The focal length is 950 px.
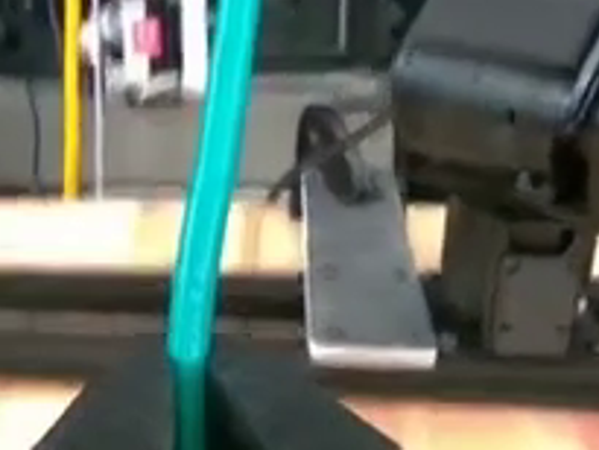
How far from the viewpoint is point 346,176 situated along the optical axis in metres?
0.527

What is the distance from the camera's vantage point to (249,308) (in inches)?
17.23

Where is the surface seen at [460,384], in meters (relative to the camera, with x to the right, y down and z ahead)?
(0.061, 0.064, 0.403)

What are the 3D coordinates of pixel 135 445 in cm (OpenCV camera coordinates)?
(-1.3, 1.7, 7.3)

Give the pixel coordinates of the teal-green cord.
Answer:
(235, 27)

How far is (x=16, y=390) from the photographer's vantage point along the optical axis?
0.397 m

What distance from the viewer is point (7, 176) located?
2.432 metres

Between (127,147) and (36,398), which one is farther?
(127,147)

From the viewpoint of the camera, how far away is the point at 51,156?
8.480 feet

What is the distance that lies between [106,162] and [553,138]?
2300 mm

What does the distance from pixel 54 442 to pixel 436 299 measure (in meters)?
0.369

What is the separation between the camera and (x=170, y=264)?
49.9cm

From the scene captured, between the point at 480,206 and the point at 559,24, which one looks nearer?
the point at 559,24

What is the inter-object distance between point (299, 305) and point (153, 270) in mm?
73

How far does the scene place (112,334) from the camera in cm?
41.4

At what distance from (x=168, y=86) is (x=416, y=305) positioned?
2644 mm

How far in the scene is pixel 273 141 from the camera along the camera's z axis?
2737mm

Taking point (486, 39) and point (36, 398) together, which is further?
point (36, 398)
